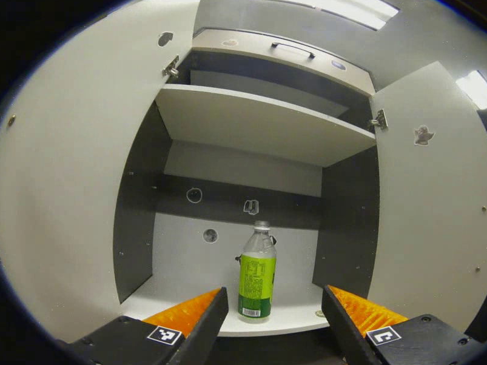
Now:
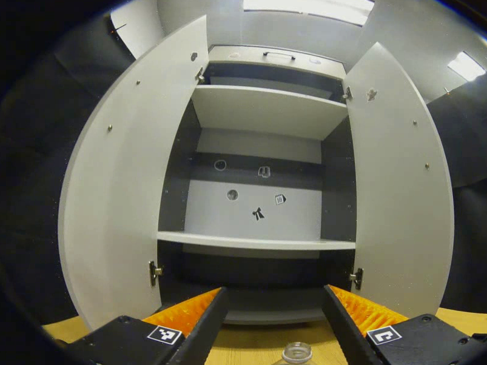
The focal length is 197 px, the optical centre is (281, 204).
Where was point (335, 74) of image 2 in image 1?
[361, 86]
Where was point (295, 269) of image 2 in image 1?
hidden
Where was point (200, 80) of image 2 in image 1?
[171, 76]
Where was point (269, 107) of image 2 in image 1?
[270, 124]
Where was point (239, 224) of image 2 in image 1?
[219, 274]
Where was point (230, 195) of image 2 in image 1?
[207, 236]
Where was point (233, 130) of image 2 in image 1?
[214, 146]
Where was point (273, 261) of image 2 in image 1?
hidden
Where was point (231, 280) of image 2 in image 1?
hidden
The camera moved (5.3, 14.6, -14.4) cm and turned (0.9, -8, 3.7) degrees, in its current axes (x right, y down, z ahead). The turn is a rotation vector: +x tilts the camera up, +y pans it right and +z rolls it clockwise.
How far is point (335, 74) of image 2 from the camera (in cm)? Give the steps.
Same point in image 1: (361, 86)
Lens distortion: too large to triangulate
Depth ≈ 49.8 cm
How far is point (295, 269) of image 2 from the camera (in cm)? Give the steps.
Same point in image 1: hidden, so can't triangulate
Depth ≈ 64.1 cm
